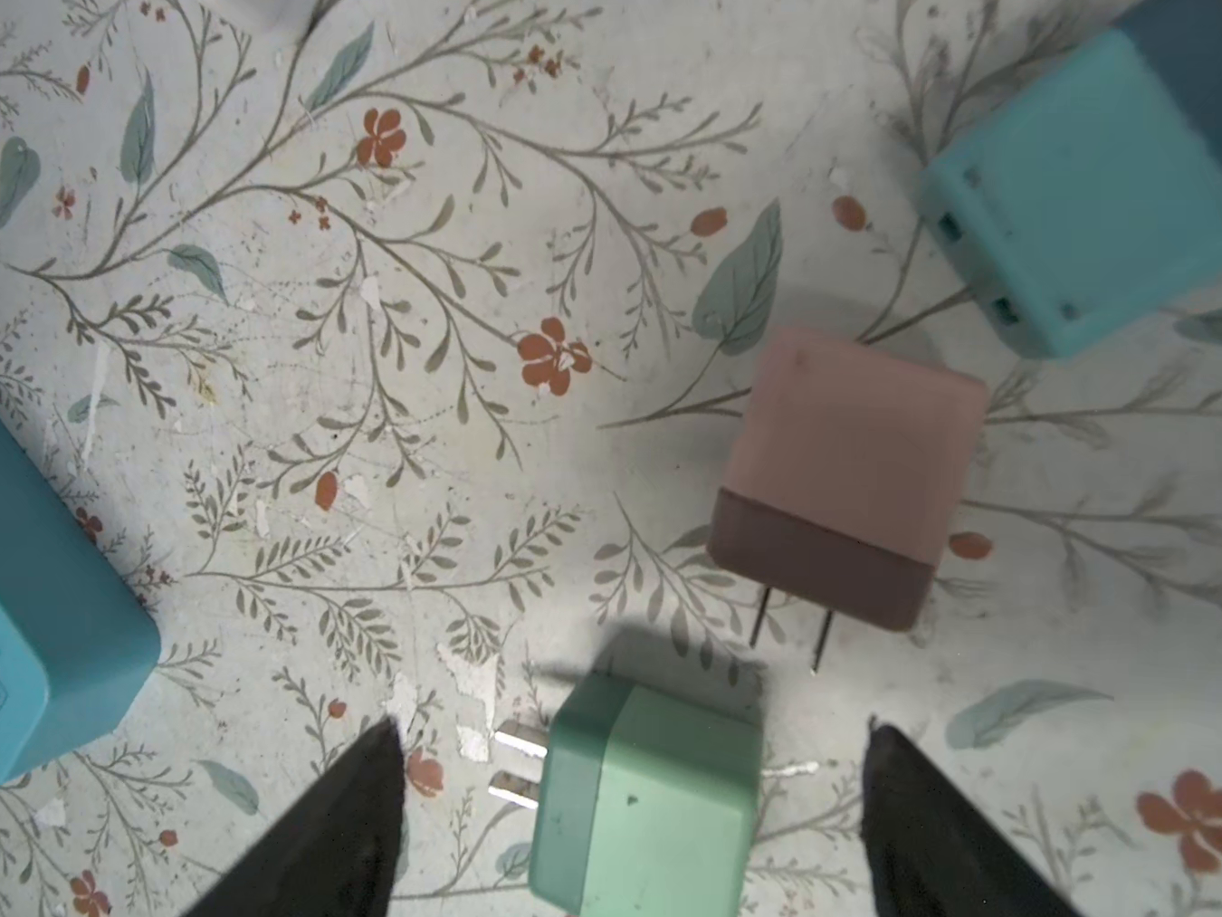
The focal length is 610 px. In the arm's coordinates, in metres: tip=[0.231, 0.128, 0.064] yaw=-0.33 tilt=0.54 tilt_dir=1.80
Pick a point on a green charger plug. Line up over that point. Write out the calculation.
Green charger plug: pixel (653, 811)
Where the gripper would land: (696, 629)
Error right in the picture ≈ -0.003 m
Error up in the picture ≈ -0.028 m
Picture right, in the arm's axes = (cos(yaw), sin(yaw)) = (cos(-0.33), sin(-0.33)) = (0.946, -0.324)
Picture up, in the arm's axes = (-sin(yaw), cos(yaw)) = (0.324, 0.946)
Move = error right · picture right + error up · picture up = -0.003 · (0.946, -0.324) + (-0.028) · (0.324, 0.946) = (-0.012, -0.026) m
Target = tip + move = (0.231, 0.128) + (-0.012, -0.026) = (0.219, 0.102) m
Length of the move = √((-0.012)² + (-0.026)²) = 0.029 m
Already lined up (within 0.02 m)? 0.029 ≥ 0.02, so no
